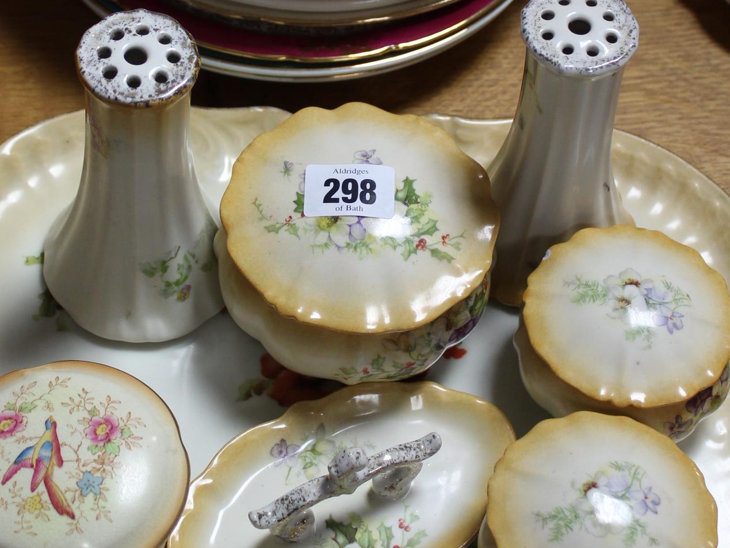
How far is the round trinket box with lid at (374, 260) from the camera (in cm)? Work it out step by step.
Opposite edges: (214, 242), (496, 242)
Actual span ≈ 12.1 cm
Span in pixels = 496 − 214 = 282 px
Focal length ≈ 1340 px
Distance from the camera = focal length × actual span / span in pixels = 1340 × 12.1 / 282 = 57.5 cm
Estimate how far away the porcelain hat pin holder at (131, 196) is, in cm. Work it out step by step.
Opposite edges: (108, 16), (140, 342)
Actual span ≈ 14.5 cm
Span in pixels = √((140 − 108)² + (342 − 16)²) = 328 px
Distance from the camera = focal length × actual span / span in pixels = 1340 × 14.5 / 328 = 59.2 cm
